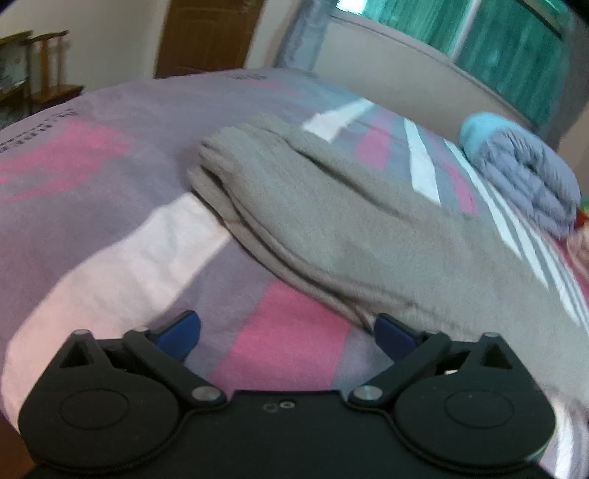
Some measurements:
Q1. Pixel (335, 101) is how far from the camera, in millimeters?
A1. approximately 698 mm

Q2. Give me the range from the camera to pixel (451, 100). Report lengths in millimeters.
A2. approximately 1266 mm

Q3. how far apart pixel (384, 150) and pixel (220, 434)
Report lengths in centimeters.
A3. approximately 50 cm

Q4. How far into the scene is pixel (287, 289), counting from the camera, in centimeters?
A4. approximately 17 cm

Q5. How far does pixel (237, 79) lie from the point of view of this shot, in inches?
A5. approximately 22 in

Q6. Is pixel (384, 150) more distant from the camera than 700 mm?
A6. nope

